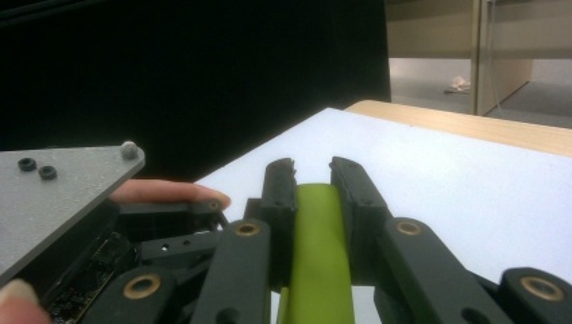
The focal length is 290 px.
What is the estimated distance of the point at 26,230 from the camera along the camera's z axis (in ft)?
0.291

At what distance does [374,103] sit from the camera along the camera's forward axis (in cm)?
60.9

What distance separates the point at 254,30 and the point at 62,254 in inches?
45.14

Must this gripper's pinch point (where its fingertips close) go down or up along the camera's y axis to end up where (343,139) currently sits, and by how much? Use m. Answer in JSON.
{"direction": "up", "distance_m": 0.047}

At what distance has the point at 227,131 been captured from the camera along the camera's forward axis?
1035mm

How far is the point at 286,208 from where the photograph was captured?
3.10 inches

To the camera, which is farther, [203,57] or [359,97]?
[359,97]

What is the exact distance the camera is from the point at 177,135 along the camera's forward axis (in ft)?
2.913

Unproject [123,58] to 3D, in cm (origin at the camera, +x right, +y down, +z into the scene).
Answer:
(-43.3, -28.0, 77.7)

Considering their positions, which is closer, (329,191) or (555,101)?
(329,191)

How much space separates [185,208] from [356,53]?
141.5 centimetres

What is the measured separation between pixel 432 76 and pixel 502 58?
2.974 feet

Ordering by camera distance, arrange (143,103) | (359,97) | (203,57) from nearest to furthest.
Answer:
(143,103) < (203,57) < (359,97)

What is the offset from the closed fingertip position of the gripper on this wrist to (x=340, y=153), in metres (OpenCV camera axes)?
(0.074, -0.024, 0.330)

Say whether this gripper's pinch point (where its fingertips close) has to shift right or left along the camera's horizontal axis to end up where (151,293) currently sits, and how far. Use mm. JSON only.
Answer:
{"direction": "left", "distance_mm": 34}

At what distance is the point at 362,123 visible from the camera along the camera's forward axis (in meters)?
0.505

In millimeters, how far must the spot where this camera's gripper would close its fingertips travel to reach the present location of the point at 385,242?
44

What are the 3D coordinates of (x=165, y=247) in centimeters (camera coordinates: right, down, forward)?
(-5.8, 4.1, 14.2)

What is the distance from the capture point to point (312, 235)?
83mm

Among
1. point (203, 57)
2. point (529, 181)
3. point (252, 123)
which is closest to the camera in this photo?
point (529, 181)

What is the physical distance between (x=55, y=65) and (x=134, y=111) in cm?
19.0

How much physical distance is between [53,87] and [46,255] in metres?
0.753

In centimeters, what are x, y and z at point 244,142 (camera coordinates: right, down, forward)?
(-15.2, -8.0, 109.8)

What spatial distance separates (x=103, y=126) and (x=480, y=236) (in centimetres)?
81.3

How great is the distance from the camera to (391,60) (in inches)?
112.97

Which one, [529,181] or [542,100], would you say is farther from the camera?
[542,100]

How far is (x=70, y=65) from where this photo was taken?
691mm
